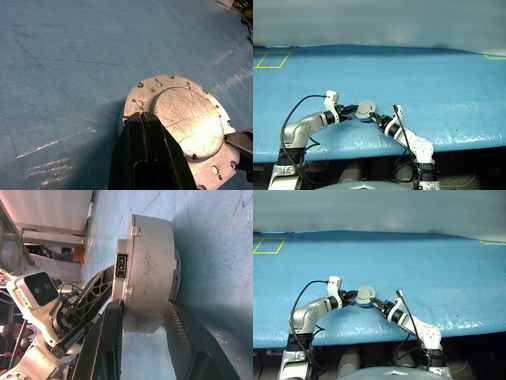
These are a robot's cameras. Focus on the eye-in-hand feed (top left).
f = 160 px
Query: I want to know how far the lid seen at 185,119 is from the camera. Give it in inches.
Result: 4.5 inches.
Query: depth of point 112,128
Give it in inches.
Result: 5.4 inches.
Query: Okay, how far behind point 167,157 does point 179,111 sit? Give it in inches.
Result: 2.2 inches.
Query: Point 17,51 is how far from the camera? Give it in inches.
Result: 4.9 inches.
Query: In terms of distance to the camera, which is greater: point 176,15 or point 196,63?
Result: Point 176,15.
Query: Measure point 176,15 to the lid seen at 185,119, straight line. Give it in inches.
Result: 13.2 inches.
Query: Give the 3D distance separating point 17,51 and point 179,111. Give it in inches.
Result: 5.5 inches.
